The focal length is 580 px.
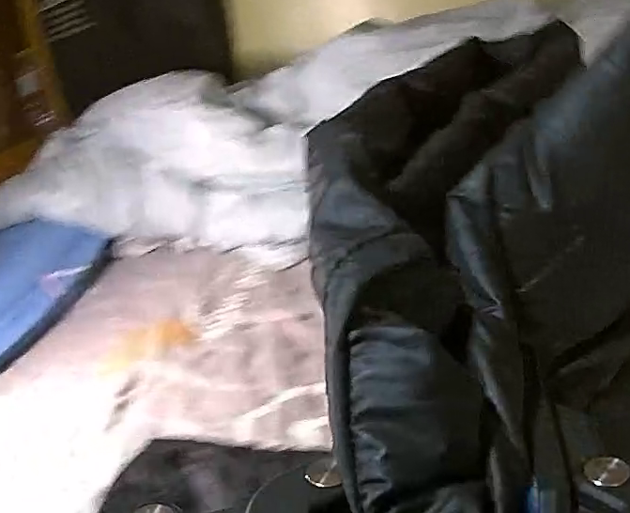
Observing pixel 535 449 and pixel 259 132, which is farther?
pixel 259 132

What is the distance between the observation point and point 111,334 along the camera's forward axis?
0.79 meters

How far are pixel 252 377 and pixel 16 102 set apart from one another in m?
1.09

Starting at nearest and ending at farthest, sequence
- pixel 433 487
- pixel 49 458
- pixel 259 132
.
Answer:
pixel 433 487
pixel 49 458
pixel 259 132

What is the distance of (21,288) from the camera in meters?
0.86

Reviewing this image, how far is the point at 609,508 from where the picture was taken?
0.07 meters

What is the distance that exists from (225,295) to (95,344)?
206 millimetres

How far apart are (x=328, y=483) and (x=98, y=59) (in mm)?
1361

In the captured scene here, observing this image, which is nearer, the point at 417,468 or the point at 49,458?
the point at 417,468

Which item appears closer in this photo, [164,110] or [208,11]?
[164,110]

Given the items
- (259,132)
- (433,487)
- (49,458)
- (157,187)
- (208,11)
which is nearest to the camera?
(433,487)

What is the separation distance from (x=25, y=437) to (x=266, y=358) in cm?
30.4

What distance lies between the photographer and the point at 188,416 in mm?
559

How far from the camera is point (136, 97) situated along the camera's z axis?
38.52 inches

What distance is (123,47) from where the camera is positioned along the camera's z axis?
1.21 meters

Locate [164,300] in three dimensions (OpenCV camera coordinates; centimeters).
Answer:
(-22.3, 6.5, 83.2)

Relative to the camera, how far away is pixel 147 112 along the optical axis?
94.1cm

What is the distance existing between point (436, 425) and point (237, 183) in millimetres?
800

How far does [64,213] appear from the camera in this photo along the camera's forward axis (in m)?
0.98

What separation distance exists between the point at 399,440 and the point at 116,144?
101.5cm

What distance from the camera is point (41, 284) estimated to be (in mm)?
892

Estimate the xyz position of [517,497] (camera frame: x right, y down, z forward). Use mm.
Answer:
(28, 36, 75)

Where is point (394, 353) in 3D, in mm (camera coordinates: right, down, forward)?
(12, 15, 86)
